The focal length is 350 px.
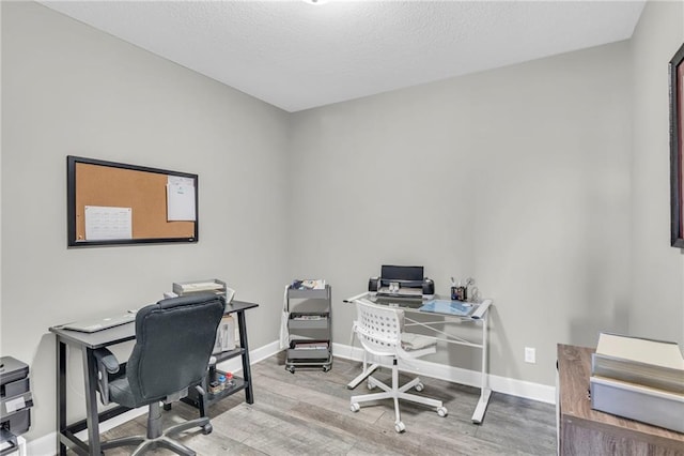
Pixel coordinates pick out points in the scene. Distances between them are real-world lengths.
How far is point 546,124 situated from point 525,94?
11.9 inches

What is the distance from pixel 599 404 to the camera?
47.9 inches

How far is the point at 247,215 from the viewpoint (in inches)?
138

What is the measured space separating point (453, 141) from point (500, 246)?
99 cm

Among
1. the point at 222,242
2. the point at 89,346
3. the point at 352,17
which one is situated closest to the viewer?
the point at 89,346

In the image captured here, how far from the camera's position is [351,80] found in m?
3.16

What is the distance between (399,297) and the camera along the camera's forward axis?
3.04 meters

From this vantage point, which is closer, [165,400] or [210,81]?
[165,400]

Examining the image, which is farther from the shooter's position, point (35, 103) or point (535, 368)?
point (535, 368)

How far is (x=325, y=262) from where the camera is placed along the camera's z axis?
3.81 meters

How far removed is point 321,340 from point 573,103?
2.97m

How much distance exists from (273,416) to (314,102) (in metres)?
2.94

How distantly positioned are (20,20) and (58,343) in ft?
6.14

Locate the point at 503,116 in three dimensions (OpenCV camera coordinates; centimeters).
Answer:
(133, -92, 289)

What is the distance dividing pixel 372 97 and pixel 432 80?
0.61 meters

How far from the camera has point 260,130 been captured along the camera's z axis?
3.65m

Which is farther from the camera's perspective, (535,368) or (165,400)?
(535,368)

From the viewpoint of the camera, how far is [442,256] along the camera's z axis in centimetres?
315

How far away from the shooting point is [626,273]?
8.07 ft

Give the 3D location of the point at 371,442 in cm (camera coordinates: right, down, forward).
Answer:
(19, 137, 225)

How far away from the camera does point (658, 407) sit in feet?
3.63

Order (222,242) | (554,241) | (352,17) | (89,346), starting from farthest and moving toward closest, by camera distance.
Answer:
(222,242) > (554,241) > (352,17) > (89,346)

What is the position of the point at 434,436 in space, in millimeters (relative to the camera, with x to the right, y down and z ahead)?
(608, 1366, 2311)
